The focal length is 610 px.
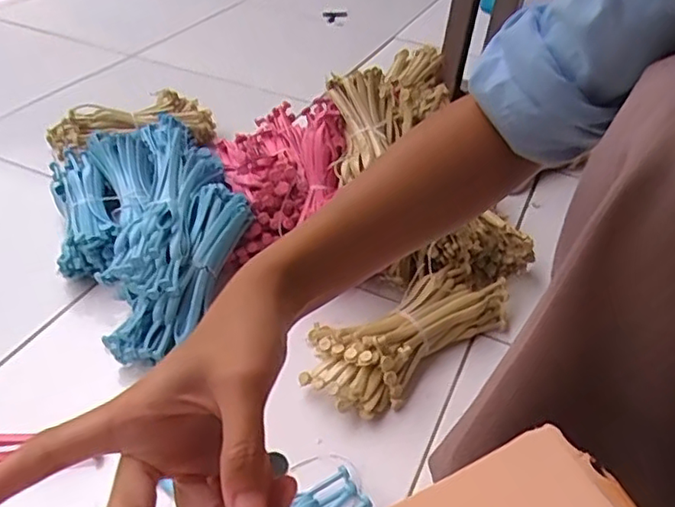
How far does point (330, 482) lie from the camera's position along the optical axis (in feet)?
1.644

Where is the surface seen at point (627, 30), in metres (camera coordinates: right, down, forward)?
(0.128, -0.098, 0.269)

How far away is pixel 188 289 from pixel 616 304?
433 millimetres

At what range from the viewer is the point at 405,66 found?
92.4cm

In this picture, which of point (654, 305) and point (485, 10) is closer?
point (654, 305)

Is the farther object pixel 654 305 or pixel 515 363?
pixel 515 363

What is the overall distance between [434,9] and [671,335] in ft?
4.415

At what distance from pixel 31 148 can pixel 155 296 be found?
0.600 meters

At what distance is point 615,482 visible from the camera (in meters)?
0.253

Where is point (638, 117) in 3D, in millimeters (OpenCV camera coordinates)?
(123, -55, 248)

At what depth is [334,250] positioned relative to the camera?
0.312 metres

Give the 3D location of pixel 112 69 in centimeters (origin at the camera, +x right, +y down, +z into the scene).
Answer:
(-39.6, -32.4, 107.3)

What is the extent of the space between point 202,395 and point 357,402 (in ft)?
1.077

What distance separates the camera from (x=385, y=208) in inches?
12.94

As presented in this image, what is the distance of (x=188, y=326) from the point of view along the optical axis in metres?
0.595

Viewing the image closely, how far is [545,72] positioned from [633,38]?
4.7 centimetres

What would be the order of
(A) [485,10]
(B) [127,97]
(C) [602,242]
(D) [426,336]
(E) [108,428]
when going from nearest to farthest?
1. (E) [108,428]
2. (C) [602,242]
3. (D) [426,336]
4. (A) [485,10]
5. (B) [127,97]

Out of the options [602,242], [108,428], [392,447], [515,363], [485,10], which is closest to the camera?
[108,428]

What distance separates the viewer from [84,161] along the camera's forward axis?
740 millimetres

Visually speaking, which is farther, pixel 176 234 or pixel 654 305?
pixel 176 234

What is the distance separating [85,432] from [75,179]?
558mm

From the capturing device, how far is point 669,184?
235 millimetres

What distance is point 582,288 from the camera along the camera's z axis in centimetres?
26.7
